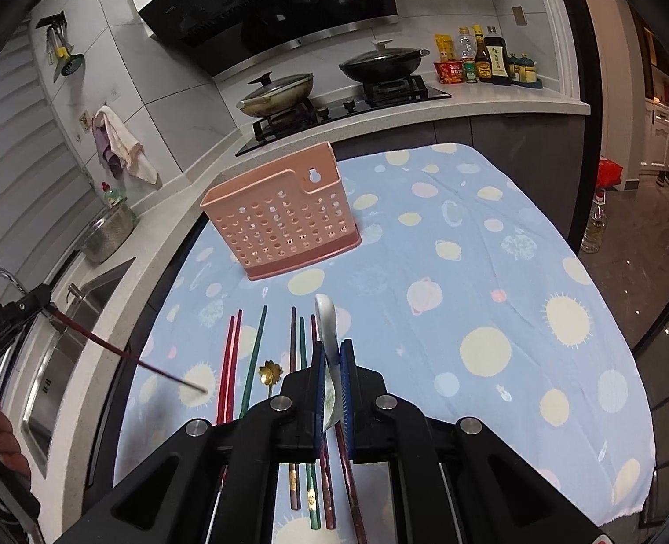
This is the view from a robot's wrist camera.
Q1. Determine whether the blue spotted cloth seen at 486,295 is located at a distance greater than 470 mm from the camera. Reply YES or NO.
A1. NO

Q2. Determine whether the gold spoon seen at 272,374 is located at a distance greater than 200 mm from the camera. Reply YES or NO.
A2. YES

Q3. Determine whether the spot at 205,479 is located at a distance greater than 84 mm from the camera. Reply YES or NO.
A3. NO

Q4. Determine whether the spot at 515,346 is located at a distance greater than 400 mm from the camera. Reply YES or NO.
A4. NO

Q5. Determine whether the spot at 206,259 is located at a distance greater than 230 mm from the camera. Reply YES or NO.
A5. YES

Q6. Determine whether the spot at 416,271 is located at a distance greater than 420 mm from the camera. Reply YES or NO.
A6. NO

